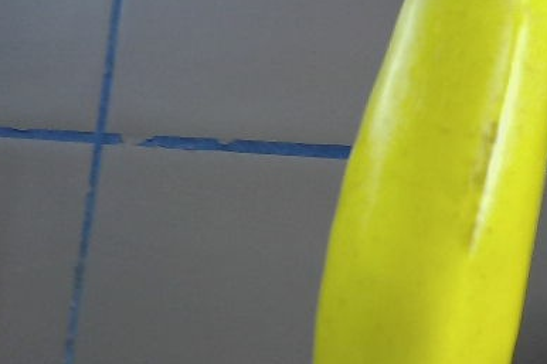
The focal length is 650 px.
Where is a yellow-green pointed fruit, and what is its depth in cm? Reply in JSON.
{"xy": [432, 231], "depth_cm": 11.5}
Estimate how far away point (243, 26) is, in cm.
52.4
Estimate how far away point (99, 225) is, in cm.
55.5
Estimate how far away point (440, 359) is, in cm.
11.2
